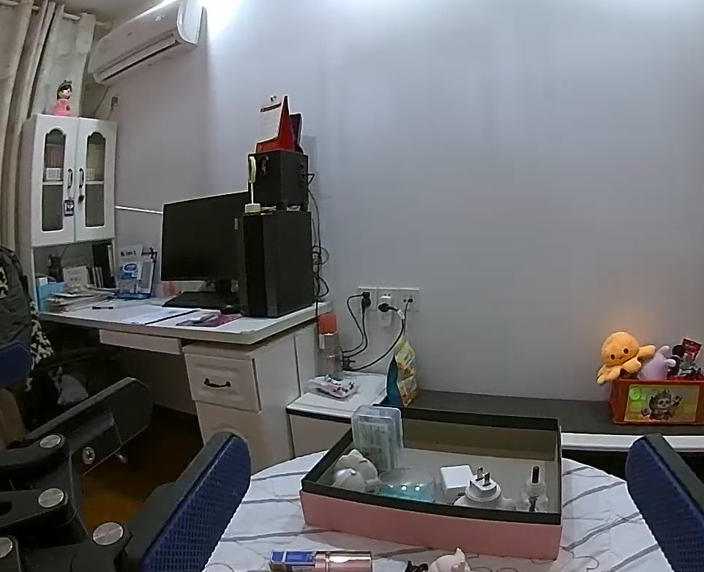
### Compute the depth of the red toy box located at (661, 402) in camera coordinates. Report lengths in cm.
about 111.3 cm

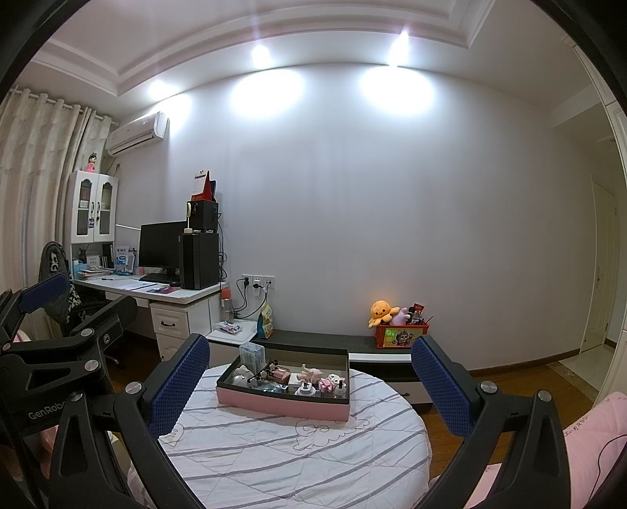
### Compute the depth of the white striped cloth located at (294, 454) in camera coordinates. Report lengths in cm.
about 30.9 cm

